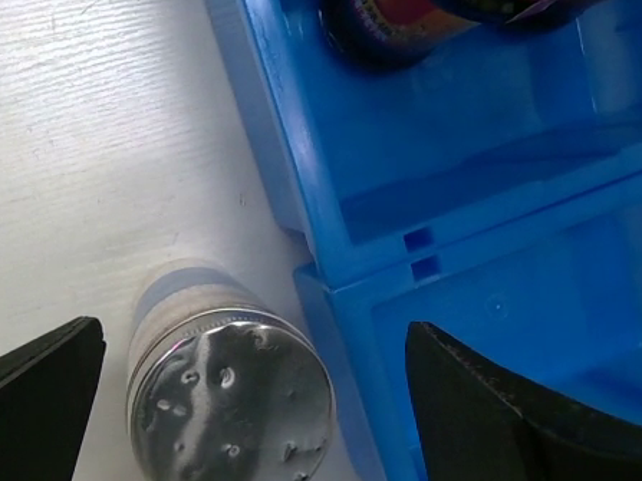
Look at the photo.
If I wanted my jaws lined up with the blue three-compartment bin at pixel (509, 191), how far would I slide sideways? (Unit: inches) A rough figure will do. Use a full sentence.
The arm's lateral step to align the jaws with the blue three-compartment bin is 4 inches right.
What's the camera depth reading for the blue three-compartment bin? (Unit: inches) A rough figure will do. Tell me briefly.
The depth of the blue three-compartment bin is 8 inches.
